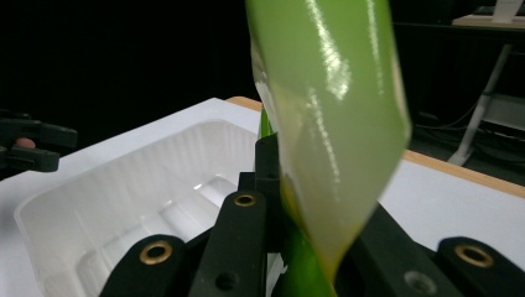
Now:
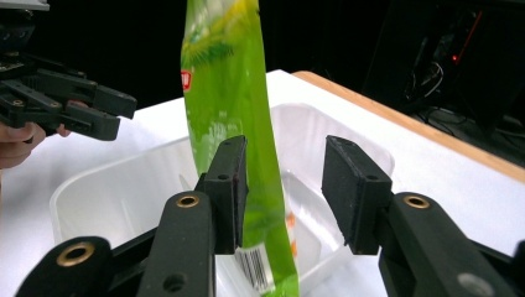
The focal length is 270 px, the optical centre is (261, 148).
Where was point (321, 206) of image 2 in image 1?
hidden
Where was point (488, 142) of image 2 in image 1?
[415, 137]
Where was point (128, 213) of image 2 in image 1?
[82, 223]
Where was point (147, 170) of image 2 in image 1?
[95, 185]
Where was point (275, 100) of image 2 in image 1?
hidden
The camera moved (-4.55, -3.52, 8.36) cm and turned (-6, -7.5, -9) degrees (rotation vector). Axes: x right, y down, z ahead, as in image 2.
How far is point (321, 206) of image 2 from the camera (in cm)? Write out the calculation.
In image 1: hidden, so can't triangulate
Estimated depth ≈ 29.1 cm
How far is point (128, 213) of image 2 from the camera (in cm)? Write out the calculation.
In image 1: (82, 223)
Lens distortion: small
Corrected for the turn = (82, 223) rotated by (6, 7.5, 9) degrees = (125, 166)
Disparity in y = 166 - 213 = -47 px
Pixels from centre = 166 - 148 = 18 px
Depth = (focal length · move down - pixels from centre · move ahead) / disparity = (270 · (-3.52) - 18 · 8.36) / (-47) = (-950.4 - 150.48) / (-47) = -1100.88 / (-47) = 23.4 cm
